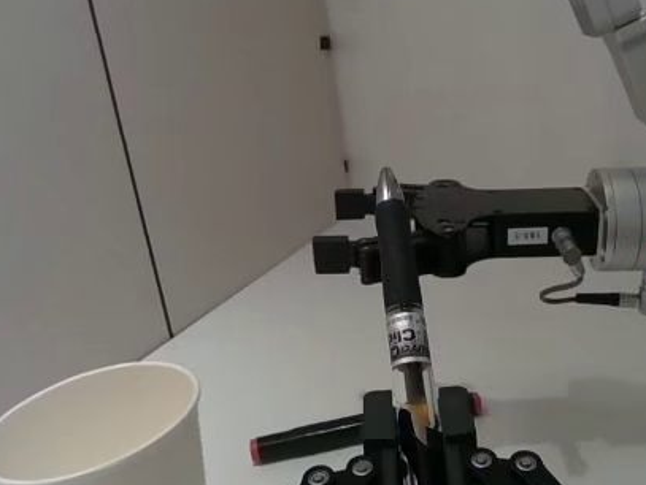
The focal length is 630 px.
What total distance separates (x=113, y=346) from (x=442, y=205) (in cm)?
33.4

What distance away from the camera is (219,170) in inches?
26.63

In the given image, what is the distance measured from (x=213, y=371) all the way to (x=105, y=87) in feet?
0.83

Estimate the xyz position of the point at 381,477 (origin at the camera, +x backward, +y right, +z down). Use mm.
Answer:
(-152, 14, 56)

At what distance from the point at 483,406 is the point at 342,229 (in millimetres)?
500

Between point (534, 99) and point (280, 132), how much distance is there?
1.118 feet

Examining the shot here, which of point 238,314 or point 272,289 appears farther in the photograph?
point 272,289

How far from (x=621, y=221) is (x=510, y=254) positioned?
6.0 centimetres

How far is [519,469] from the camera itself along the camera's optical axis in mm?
143

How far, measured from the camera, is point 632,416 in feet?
1.32

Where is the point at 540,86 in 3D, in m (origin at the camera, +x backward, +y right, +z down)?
(-0.798, 0.289, -0.208)

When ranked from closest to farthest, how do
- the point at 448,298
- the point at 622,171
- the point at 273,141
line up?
the point at 622,171, the point at 448,298, the point at 273,141

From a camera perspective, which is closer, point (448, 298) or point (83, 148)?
point (83, 148)

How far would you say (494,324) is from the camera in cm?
56.3

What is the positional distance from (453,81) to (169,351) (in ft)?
1.72

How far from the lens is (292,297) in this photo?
681mm

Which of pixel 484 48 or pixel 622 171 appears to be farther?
pixel 484 48

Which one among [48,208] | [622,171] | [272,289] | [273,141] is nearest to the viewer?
[622,171]

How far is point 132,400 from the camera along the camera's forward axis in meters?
0.32

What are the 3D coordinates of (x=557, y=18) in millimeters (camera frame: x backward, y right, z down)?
(-758, 300, -288)

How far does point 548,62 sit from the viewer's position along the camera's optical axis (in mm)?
782

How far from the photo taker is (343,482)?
0.15m

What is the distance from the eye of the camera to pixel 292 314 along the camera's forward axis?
636 millimetres
